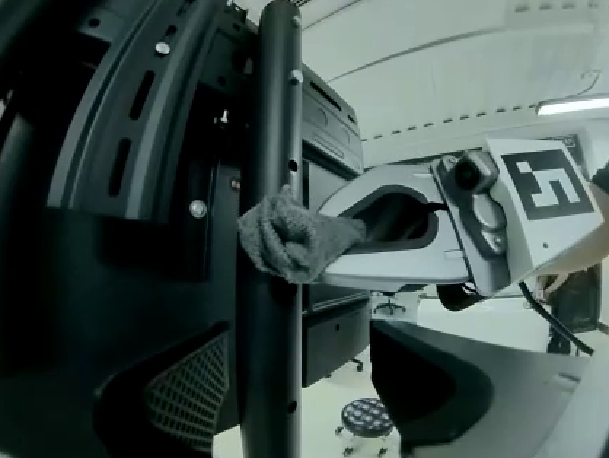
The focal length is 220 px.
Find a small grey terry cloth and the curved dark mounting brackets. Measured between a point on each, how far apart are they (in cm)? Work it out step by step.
Small grey terry cloth: at (293, 239), depth ≈ 10.9 cm
Curved dark mounting brackets: at (150, 53), depth ≈ 12.8 cm
Offset across the image ≈ 18.0 cm
Depth offset = 12.8 − 10.9 = 1.9 cm
Total distance = √(offset across the image² + depth offset²) = √(18.0² + 1.9²) = 18.1 cm
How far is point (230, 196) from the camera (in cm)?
23.2
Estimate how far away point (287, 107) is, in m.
0.172
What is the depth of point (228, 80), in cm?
18.6
